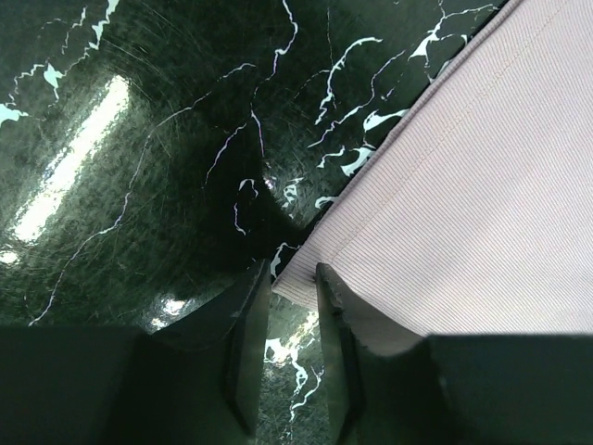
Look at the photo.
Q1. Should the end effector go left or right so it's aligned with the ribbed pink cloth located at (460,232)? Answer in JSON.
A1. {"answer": "right"}

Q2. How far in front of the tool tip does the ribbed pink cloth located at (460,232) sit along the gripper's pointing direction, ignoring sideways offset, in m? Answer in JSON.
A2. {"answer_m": 0.030}

